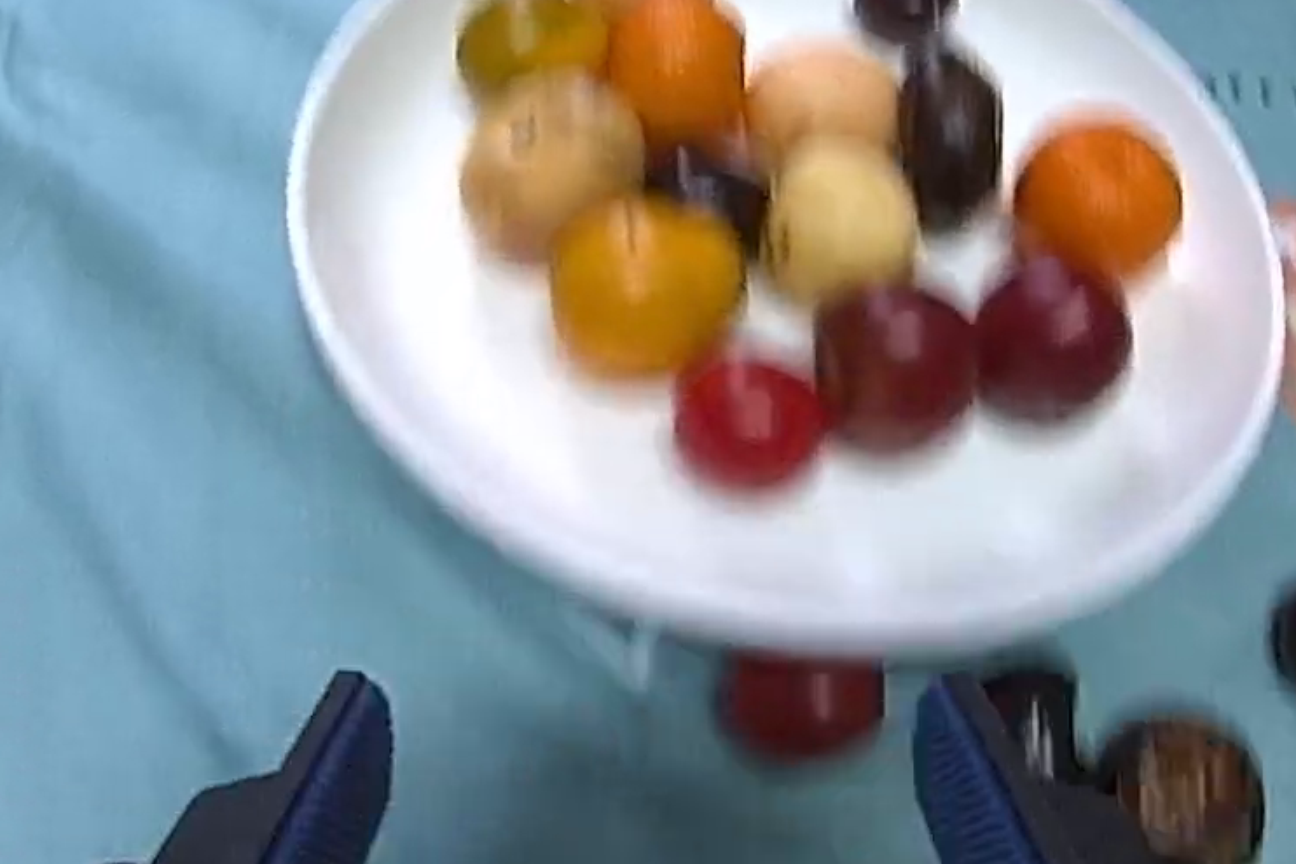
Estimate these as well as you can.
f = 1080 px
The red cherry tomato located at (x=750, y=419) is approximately 1.2 in in width.
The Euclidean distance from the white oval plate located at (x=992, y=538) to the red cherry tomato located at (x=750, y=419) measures 2.5 in.
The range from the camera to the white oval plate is 9.0 in.
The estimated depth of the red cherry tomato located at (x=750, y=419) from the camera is 8.5 in.
